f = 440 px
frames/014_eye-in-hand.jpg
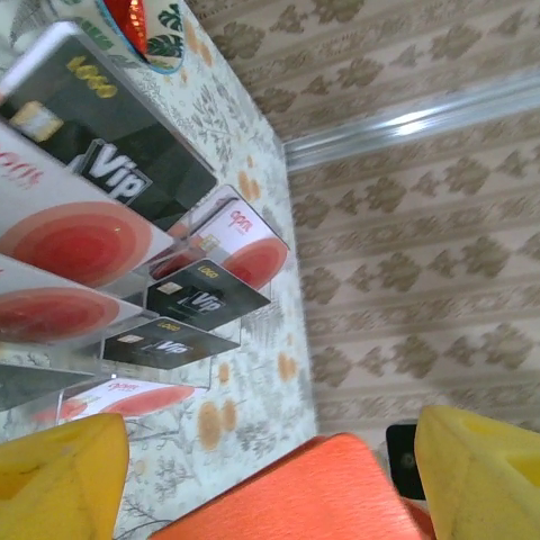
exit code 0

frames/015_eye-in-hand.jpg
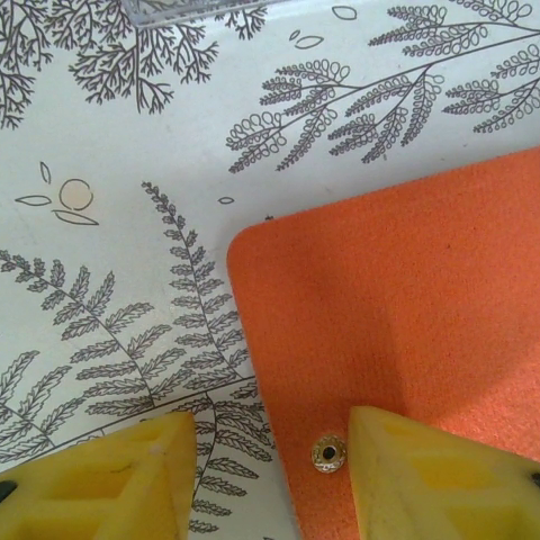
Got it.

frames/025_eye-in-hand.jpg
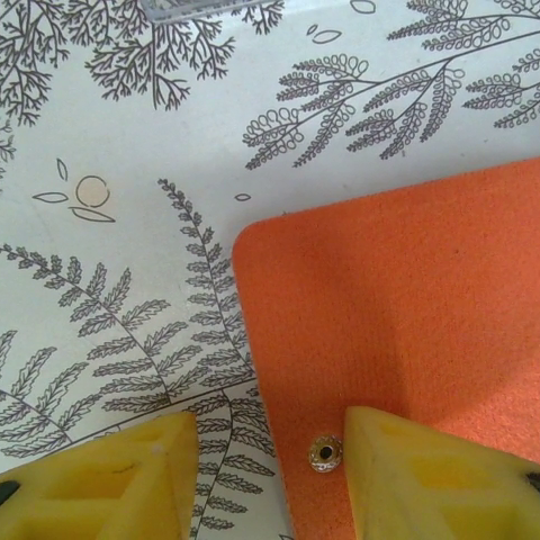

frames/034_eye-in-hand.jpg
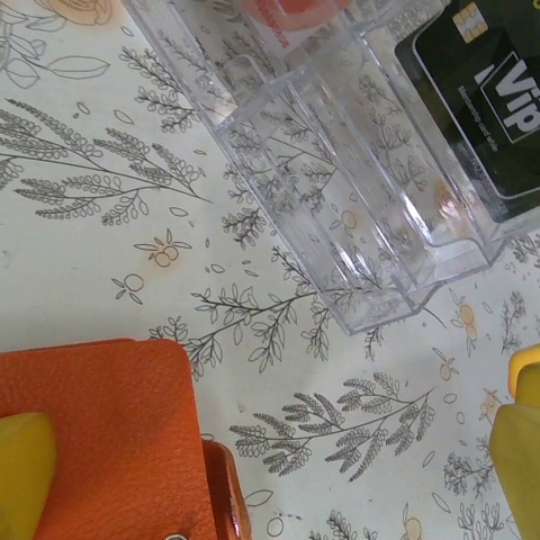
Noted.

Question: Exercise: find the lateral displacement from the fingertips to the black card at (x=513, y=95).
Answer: 9.2 centimeters to the right.

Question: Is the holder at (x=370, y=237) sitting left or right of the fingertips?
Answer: Right.

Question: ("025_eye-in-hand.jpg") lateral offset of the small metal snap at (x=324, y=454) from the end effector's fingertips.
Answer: 1.1 centimeters to the right.

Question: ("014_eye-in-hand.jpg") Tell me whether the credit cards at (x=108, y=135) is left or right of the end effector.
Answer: Left.

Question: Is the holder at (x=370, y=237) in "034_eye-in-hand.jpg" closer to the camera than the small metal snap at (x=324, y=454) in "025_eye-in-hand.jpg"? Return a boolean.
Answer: False

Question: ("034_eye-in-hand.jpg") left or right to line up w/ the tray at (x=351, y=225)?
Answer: Right.

